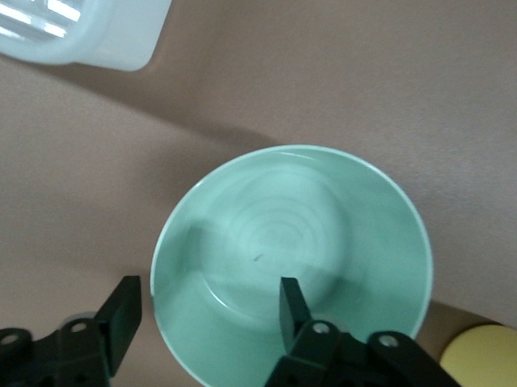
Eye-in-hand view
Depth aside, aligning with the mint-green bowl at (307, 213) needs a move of 2.0 in to the right and 1.5 in up.
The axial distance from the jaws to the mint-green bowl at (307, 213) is 1.1 in.
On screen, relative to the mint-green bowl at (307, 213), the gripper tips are lower.
